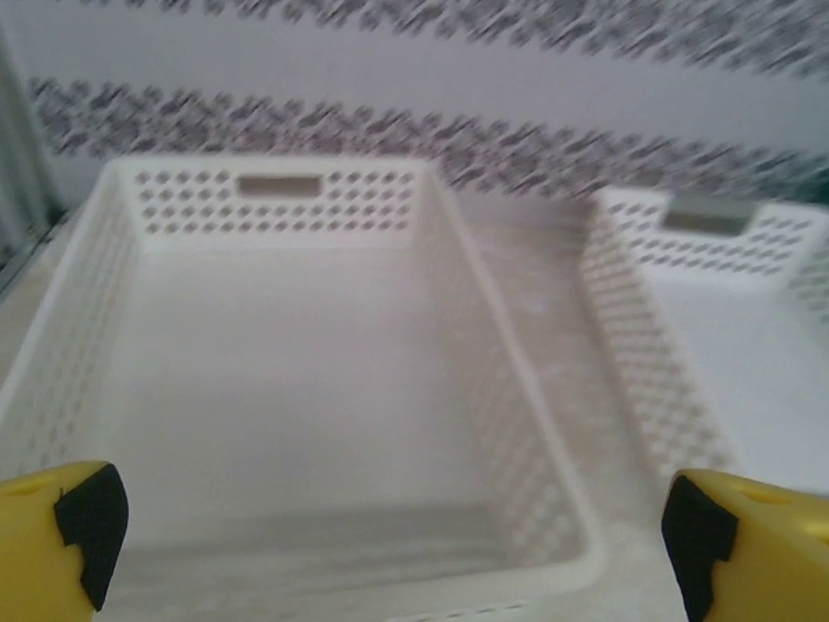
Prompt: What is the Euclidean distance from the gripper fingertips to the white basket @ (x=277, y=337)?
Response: The white basket @ (x=277, y=337) sits 0.311 metres from the gripper's fingertips.

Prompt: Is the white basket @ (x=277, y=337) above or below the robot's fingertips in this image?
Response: In the image, the white basket @ (x=277, y=337) is above the robot's fingertips.

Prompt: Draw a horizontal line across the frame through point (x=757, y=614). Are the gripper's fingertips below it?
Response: No.

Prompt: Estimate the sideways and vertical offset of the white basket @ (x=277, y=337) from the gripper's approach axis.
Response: The alignment correction needed for the white basket @ (x=277, y=337) in the gripper's frame is 0.084 metres to the left and 0.129 metres down.

